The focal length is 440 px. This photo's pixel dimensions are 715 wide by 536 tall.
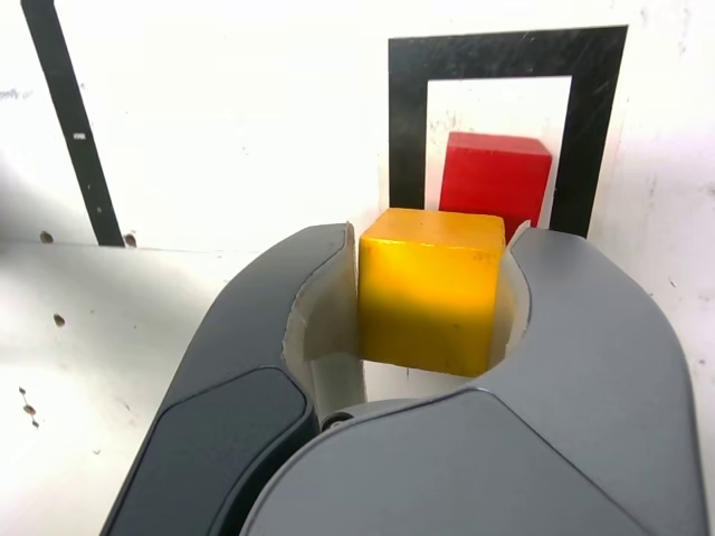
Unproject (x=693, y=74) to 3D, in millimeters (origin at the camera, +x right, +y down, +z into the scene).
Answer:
(139, -80, 177)

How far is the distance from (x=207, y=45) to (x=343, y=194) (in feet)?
0.33

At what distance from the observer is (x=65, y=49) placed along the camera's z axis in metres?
0.23

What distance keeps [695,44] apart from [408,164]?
12.4 centimetres

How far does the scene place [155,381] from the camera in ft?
1.06

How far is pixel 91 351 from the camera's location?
0.32m

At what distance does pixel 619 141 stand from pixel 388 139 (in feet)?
0.34

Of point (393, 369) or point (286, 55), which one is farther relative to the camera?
point (393, 369)

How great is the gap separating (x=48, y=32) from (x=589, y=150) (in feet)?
0.91

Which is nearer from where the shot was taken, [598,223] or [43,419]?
[598,223]

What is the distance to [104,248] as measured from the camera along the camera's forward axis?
0.919ft

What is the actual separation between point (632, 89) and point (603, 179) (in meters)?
0.04

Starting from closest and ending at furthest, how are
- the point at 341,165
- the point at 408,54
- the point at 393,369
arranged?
the point at 408,54, the point at 341,165, the point at 393,369

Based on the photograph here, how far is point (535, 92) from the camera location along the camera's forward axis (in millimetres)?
192

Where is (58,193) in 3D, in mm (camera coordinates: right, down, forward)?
(-184, -47, 270)

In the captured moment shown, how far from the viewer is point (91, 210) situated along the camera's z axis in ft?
0.89

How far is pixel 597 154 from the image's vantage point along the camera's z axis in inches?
7.74

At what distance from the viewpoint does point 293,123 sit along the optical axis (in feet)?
0.72

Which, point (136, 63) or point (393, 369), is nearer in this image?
point (136, 63)

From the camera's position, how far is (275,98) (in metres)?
0.22

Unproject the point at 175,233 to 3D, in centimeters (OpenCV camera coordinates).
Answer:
(-10.8, -2.1, 26.4)

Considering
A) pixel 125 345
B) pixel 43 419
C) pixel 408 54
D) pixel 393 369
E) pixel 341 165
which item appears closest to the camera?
pixel 408 54

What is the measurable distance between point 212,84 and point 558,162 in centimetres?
17.4
